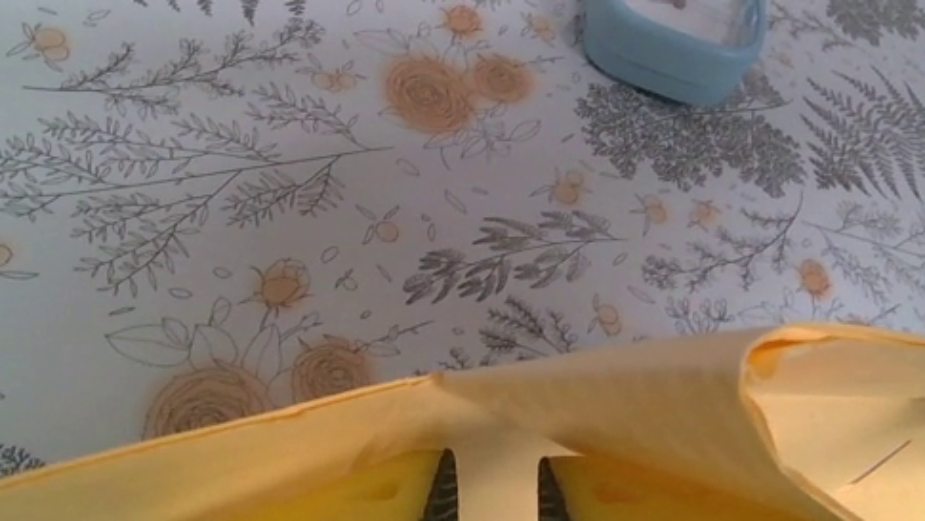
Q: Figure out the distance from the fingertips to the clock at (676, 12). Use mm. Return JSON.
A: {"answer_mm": 343}
